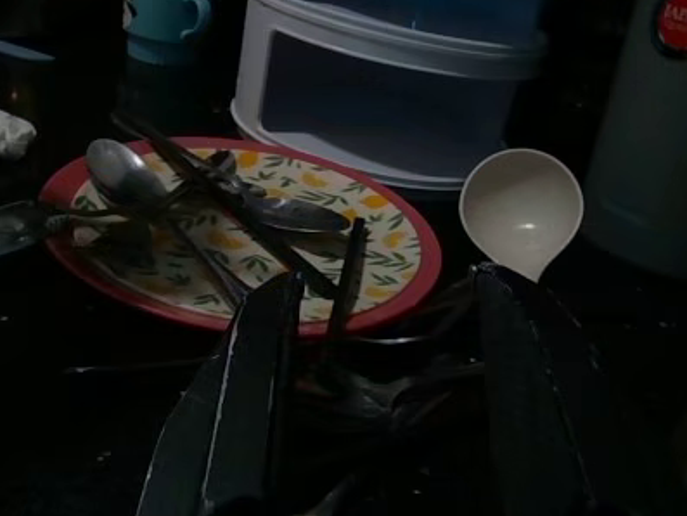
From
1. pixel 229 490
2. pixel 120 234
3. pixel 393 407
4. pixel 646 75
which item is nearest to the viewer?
pixel 229 490

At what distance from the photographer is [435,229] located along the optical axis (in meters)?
0.443

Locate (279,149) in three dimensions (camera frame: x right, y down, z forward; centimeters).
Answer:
(-4.3, -7.4, 46.5)

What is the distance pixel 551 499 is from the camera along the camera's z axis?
7.6 centimetres

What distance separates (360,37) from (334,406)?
25.7 centimetres

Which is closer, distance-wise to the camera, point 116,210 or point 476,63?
point 116,210

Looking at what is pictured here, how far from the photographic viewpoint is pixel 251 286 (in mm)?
336

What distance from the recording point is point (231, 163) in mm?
444

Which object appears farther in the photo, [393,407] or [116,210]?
[116,210]

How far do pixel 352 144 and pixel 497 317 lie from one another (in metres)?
0.412

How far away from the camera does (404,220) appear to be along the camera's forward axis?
412mm

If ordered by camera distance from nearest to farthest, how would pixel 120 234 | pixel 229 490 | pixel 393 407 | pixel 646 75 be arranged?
pixel 229 490 → pixel 393 407 → pixel 120 234 → pixel 646 75

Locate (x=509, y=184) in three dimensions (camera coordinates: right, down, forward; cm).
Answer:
(10.2, -4.6, 42.5)

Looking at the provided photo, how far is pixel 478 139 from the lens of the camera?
556 millimetres

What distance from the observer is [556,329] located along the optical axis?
8.9 centimetres

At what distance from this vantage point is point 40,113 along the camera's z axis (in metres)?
0.495

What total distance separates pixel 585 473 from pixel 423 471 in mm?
203

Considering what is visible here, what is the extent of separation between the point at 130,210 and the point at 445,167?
233 mm

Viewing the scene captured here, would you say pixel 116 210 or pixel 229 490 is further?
pixel 116 210

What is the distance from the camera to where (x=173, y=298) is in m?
0.309

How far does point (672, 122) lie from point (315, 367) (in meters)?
0.273

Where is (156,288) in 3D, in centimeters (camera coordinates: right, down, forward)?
(-8.5, 1.3, 31.7)

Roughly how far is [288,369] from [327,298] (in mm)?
245
